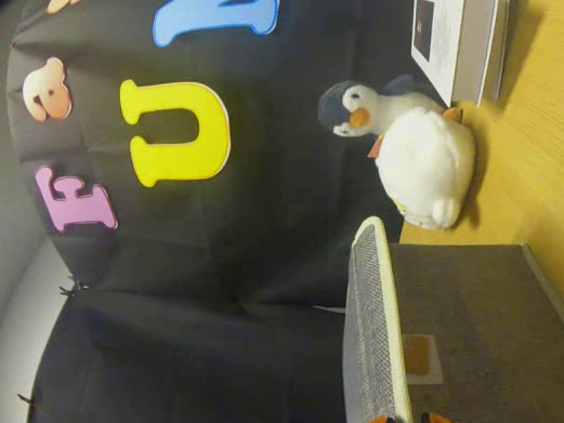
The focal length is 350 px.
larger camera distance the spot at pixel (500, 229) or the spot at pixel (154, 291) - The spot at pixel (154, 291)
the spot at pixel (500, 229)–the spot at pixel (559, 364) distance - 22.9 cm
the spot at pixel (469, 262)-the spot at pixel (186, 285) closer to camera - The spot at pixel (469, 262)
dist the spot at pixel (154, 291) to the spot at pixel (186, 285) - 15.5 cm
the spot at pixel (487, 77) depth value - 32.8 cm
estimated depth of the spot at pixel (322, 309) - 110.6 cm
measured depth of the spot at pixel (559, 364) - 15.8 cm
